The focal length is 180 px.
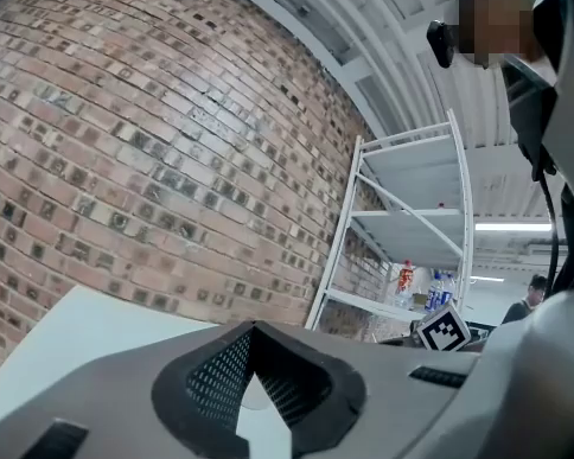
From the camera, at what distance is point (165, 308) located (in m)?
0.450

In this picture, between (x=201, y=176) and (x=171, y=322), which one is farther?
(x=201, y=176)

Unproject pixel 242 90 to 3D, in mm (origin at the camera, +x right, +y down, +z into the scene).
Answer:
(-162, -572, 605)

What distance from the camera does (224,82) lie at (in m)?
0.551

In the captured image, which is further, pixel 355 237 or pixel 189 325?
pixel 355 237

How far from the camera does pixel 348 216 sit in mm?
971

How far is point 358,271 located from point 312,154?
2.718 feet

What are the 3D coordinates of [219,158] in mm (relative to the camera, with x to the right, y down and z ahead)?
(-225, -248, 561)

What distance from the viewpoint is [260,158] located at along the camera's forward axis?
0.671 m

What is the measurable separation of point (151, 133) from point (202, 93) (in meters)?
0.249

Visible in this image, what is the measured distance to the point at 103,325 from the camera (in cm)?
23.0

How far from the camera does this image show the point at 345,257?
1.090 m

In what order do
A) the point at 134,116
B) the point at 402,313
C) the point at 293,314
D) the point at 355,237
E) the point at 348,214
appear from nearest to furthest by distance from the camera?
the point at 134,116 → the point at 402,313 → the point at 293,314 → the point at 348,214 → the point at 355,237

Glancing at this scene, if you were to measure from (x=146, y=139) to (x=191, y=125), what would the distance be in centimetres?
15.7

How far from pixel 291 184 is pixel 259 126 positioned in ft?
0.922

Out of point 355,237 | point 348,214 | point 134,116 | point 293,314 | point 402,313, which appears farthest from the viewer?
point 355,237

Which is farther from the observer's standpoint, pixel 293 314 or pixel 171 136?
pixel 293 314

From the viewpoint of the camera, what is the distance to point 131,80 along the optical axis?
1.089 feet

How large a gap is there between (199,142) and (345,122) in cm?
100.5

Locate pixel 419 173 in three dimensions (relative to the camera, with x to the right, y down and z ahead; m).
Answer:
(0.854, -0.345, 1.021)

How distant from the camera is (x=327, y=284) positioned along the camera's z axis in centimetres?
87.8

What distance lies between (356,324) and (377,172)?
1.127 meters

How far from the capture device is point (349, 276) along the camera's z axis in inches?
44.67
